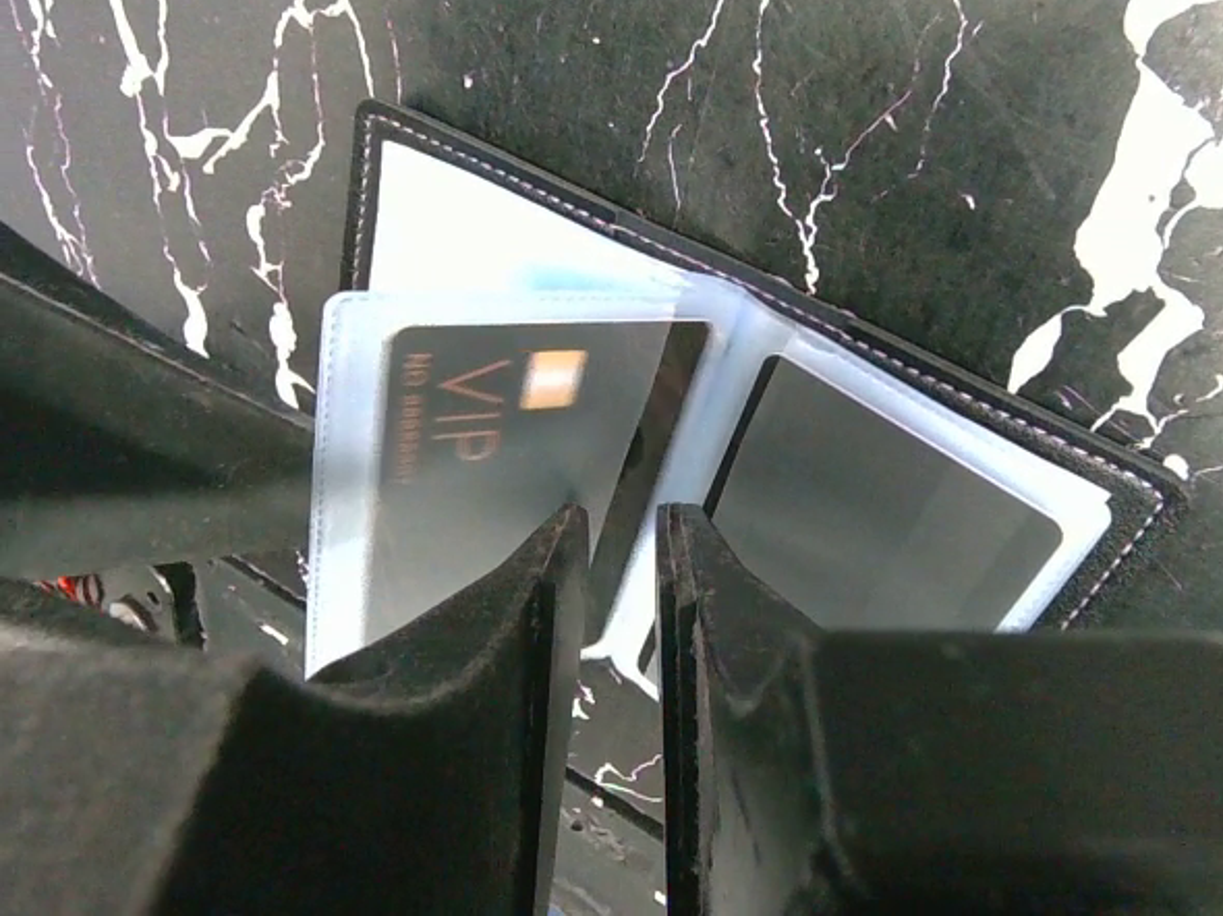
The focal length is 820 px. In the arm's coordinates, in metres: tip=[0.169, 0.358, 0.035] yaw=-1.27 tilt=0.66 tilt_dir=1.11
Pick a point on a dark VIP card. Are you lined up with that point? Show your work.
Dark VIP card: pixel (508, 419)
Where the gripper would land if lowered straight down: (637, 502)
Offset right in the picture: about -0.012 m
Offset up in the picture: about 0.023 m
Picture right, in the arm's axes = (cos(yaw), sin(yaw)) = (cos(-1.27), sin(-1.27)) = (0.296, -0.955)
Picture up, in the arm's axes = (-sin(yaw), cos(yaw)) = (0.955, 0.296)
Move = offset right * picture right + offset up * picture up = -0.012 * (0.296, -0.955) + 0.023 * (0.955, 0.296) = (0.018, 0.018) m
Target = tip + move = (0.169, 0.358) + (0.018, 0.018) = (0.187, 0.376) m
Length of the move = sqrt(0.018^2 + 0.018^2) = 0.025 m
Lined up (within 0.02 m)? 0.025 >= 0.02, so no
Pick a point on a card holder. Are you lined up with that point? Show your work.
Card holder: pixel (448, 212)
Where the gripper would land if lowered straight down: (637, 502)
Offset right in the picture: about -0.049 m
Offset up in the picture: about 0.048 m
Picture right, in the arm's axes = (cos(yaw), sin(yaw)) = (cos(-1.27), sin(-1.27)) = (0.296, -0.955)
Picture up, in the arm's axes = (-sin(yaw), cos(yaw)) = (0.955, 0.296)
Move = offset right * picture right + offset up * picture up = -0.049 * (0.296, -0.955) + 0.048 * (0.955, 0.296) = (0.031, 0.061) m
Target = tip + move = (0.169, 0.358) + (0.031, 0.061) = (0.200, 0.419) m
Length of the move = sqrt(0.031^2 + 0.061^2) = 0.068 m
Lined up (within 0.02 m)? 0.068 >= 0.02, so no
